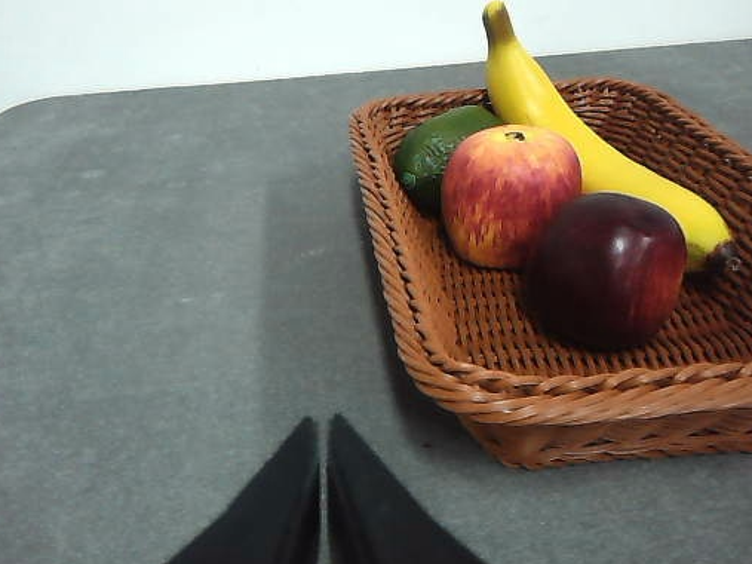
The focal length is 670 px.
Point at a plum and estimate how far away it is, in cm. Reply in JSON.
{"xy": [605, 269], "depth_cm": 26.7}
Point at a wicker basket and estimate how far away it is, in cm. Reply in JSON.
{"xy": [462, 325], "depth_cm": 31.8}
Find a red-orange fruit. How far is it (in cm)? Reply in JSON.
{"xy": [509, 193], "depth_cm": 31.8}
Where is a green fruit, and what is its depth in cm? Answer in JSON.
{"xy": [435, 146], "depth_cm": 38.4}
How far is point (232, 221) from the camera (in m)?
0.444
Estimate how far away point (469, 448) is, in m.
0.268
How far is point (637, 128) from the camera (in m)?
0.419
